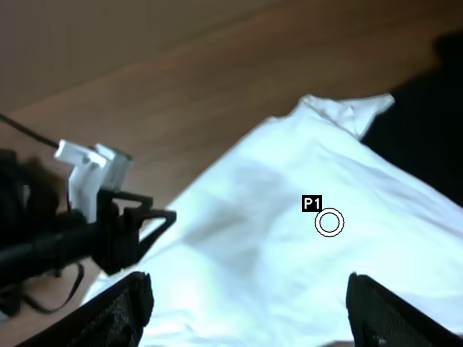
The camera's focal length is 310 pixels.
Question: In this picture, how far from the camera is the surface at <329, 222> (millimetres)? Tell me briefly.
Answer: Roughly 437 millimeters.

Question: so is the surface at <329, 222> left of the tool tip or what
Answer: No

